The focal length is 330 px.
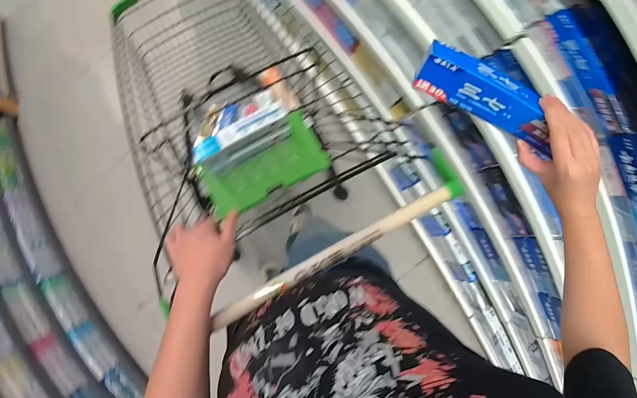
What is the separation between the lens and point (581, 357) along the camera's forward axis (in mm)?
248

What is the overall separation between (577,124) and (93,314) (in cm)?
164.3

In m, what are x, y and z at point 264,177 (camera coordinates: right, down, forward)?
(-0.114, -0.047, 0.702)

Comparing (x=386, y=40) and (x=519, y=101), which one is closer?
(x=519, y=101)

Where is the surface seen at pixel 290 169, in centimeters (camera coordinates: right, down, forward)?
(-6.0, -6.3, 71.2)

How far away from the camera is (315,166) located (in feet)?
2.382

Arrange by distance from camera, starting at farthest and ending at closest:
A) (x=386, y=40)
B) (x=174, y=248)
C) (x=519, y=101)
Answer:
(x=386, y=40) → (x=174, y=248) → (x=519, y=101)

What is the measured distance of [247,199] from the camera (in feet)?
2.260

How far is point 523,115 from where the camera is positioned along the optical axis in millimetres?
331

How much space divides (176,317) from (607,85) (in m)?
0.737

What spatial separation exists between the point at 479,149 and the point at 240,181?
606 millimetres

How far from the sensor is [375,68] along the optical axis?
98.9cm

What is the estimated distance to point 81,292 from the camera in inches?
44.68

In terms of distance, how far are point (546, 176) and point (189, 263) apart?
0.487 m

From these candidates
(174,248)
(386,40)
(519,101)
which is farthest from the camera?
(386,40)

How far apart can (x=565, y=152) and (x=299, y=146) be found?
53.9 cm

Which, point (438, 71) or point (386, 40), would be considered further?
point (386, 40)

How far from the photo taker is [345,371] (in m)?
0.264

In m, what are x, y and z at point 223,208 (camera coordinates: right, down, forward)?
(-0.199, 0.015, 0.680)

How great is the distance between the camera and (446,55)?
0.322 m

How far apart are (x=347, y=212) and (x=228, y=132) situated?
778 millimetres

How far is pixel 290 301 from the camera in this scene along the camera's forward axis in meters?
0.381
